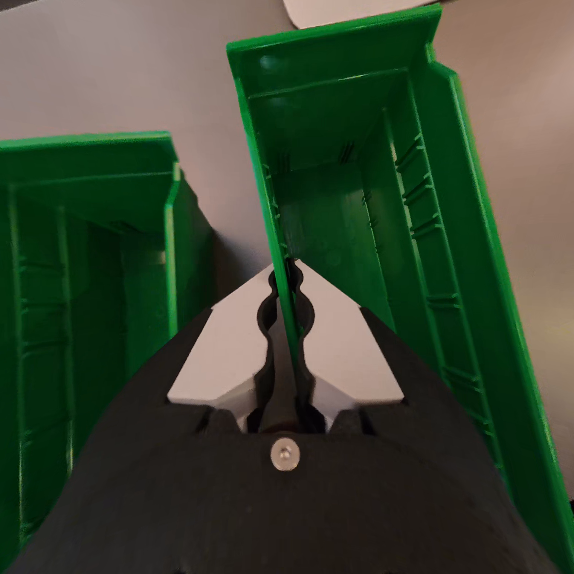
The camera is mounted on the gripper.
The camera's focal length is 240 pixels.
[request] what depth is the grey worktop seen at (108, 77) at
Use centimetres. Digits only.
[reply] 21.9
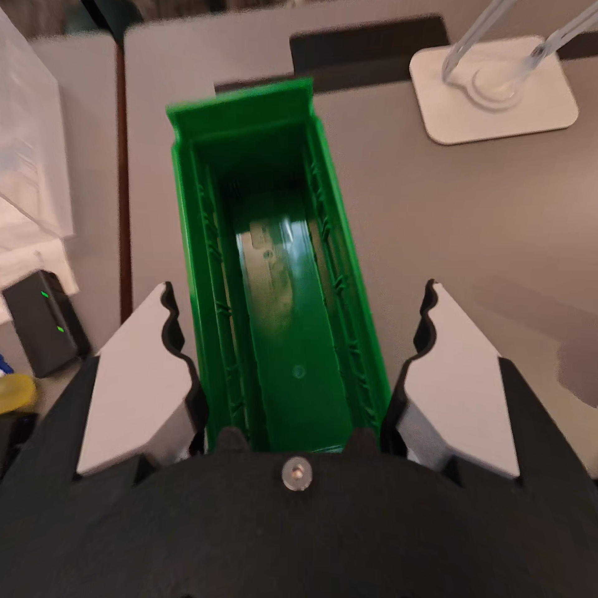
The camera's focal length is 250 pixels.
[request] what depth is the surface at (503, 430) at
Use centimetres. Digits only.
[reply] 6.0
